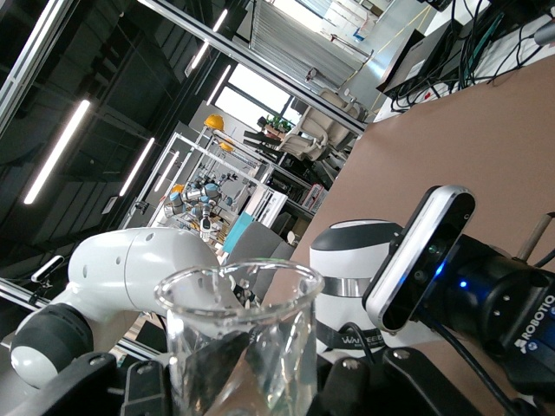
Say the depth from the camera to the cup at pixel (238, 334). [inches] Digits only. 3.5
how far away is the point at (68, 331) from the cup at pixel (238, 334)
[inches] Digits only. 15.8
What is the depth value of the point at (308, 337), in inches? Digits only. 4.0
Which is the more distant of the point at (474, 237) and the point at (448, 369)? point at (474, 237)
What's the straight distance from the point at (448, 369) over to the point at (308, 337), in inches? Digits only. 15.8
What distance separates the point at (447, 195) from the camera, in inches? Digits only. 6.8
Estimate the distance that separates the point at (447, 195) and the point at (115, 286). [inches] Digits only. 13.9
